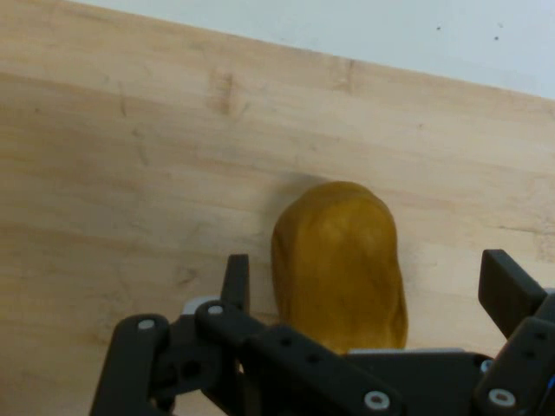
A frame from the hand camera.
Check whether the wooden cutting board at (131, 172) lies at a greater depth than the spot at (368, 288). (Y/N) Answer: Y
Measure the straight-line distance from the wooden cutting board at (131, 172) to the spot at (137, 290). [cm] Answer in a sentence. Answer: Taking depth into account, the wooden cutting board at (131, 172) and the spot at (137, 290) are 5.8 cm apart.
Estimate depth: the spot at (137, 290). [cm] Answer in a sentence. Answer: The distance between the lens and the spot at (137, 290) is 25.0 cm.
